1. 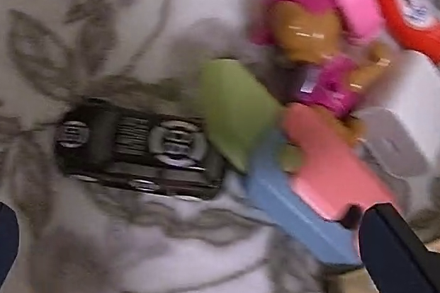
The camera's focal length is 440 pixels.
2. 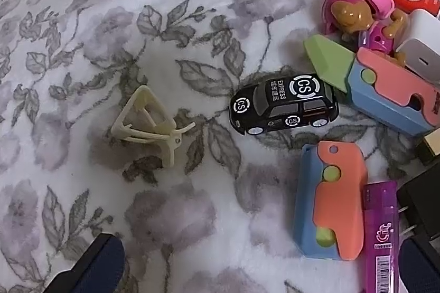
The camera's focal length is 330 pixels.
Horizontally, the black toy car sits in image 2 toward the right.
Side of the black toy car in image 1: left.
